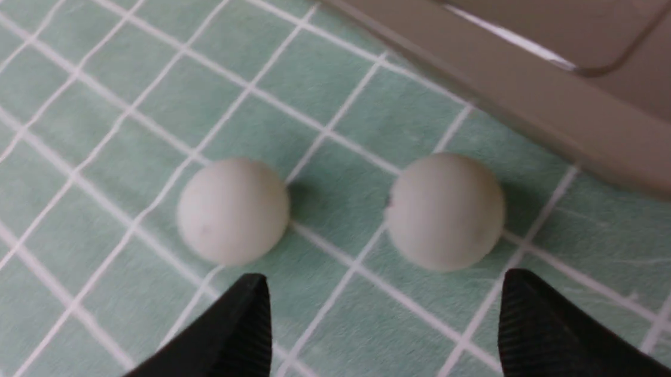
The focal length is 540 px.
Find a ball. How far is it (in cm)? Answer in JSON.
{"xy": [235, 198], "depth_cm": 19.8}
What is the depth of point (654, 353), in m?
0.176
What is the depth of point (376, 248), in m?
0.213
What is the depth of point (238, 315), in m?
0.095
